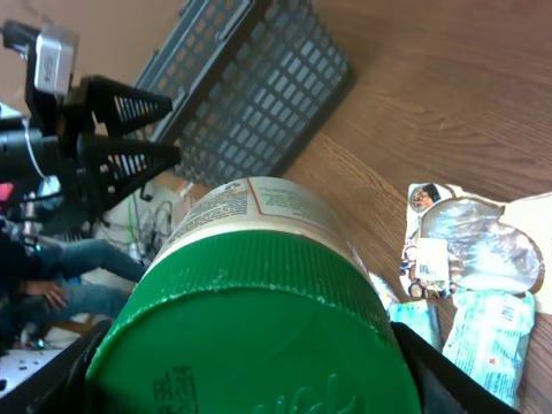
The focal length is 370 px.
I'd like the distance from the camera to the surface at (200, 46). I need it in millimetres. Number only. 790
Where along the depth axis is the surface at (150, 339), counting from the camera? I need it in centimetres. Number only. 6.2
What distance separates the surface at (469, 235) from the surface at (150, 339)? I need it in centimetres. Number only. 44.1
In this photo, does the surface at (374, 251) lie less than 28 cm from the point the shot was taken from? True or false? False.
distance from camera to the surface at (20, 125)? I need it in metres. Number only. 0.298
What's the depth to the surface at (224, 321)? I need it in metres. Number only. 0.062
